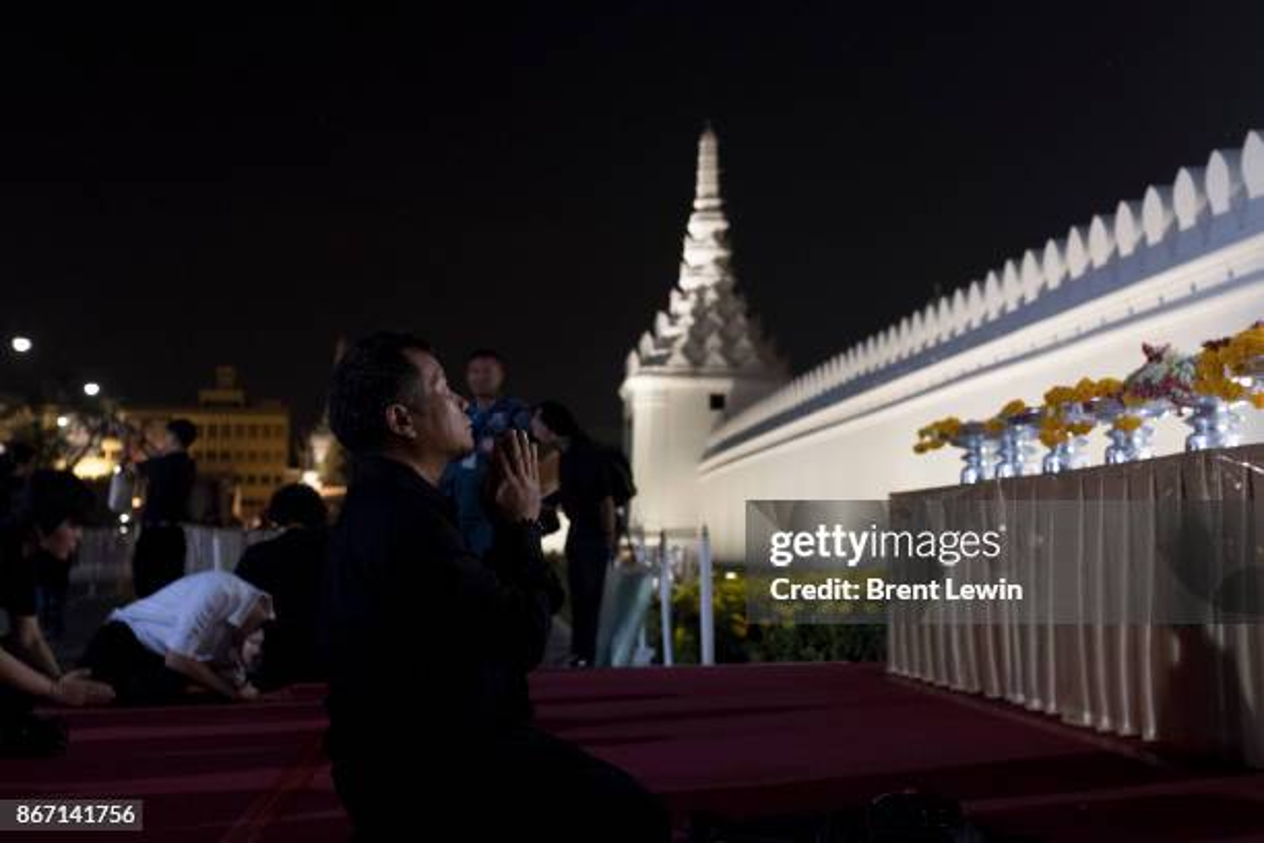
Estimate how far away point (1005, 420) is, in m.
7.105
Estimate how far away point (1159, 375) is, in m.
5.662
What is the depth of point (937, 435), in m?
8.070
